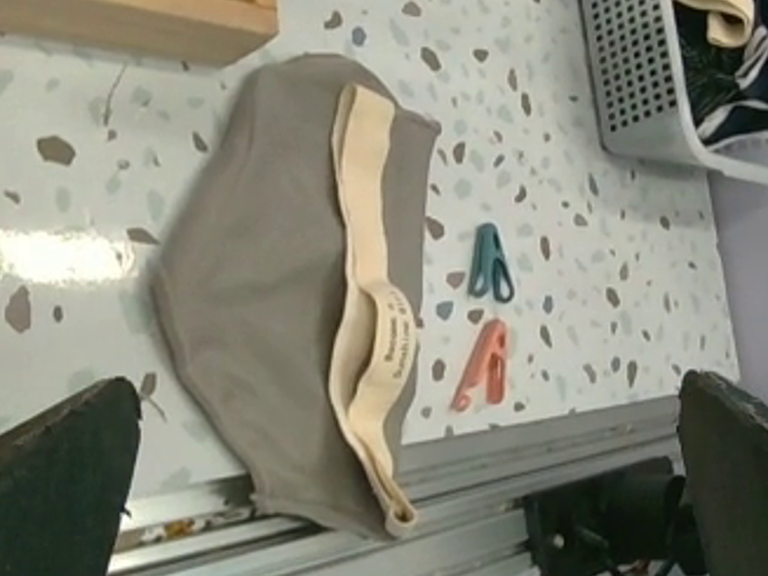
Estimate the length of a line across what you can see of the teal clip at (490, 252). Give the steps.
Real size ≈ 5.0 cm
Edges: (490, 224), (490, 292)
Size in pixels = 292 − 224 = 68 px
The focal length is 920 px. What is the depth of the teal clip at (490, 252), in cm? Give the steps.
Distance = focal length × real size / size in pixels = 920 × 5.0 / 68 = 67.6 cm
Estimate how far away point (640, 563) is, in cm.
67.2
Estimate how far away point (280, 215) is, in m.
0.519
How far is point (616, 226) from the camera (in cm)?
82.2
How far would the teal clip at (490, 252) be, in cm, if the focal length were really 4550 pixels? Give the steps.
Distance = focal length × real size / size in pixels = 4550 × 5.0 / 68 = 334.6 cm
